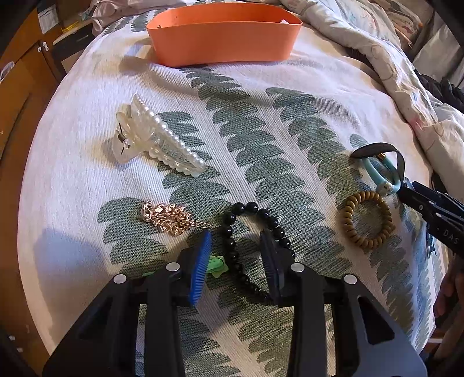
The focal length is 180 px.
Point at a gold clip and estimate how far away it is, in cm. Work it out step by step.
Pixel: (168, 217)
Edges: (173, 236), (180, 205)
Size in the image = √((180 − 173)² + (236 − 205)²) = 32 px
Real size ≈ 2.3 cm
Depth = focal length × real size ÷ size in the image = 180 × 2.3 ÷ 32 = 12.9 cm
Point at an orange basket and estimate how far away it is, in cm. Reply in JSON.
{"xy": [223, 37], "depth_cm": 15.0}
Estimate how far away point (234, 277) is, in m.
0.112
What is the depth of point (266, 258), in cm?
9.0
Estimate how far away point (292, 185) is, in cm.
14.4
